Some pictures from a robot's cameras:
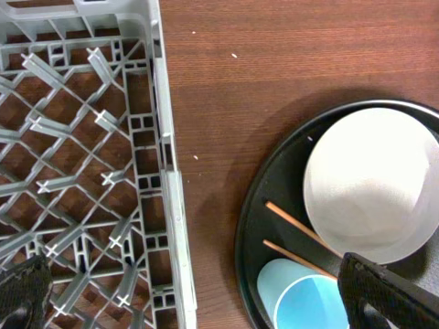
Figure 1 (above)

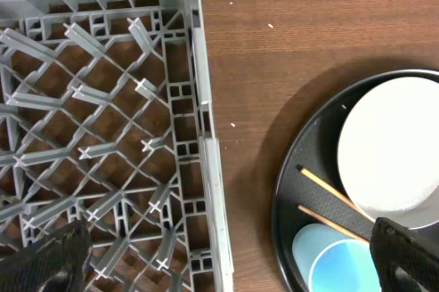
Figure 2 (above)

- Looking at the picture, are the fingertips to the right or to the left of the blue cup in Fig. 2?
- left
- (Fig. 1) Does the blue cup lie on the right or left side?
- right
